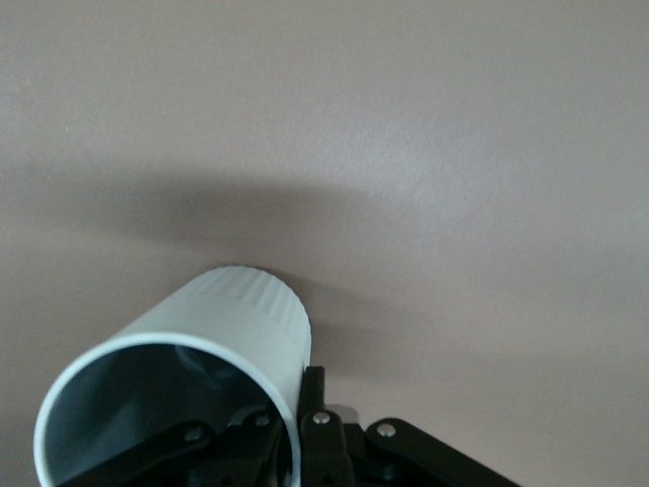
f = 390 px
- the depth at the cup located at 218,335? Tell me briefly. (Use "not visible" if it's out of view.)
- In this image, the depth of the cup located at 218,335 is roughly 4.9 in.
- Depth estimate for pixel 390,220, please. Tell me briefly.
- The z-distance from the camera to pixel 390,220 is 7.9 in.
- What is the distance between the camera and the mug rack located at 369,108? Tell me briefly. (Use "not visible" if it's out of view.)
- not visible
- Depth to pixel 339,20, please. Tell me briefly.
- Pixel 339,20 is at a depth of 7.3 in.
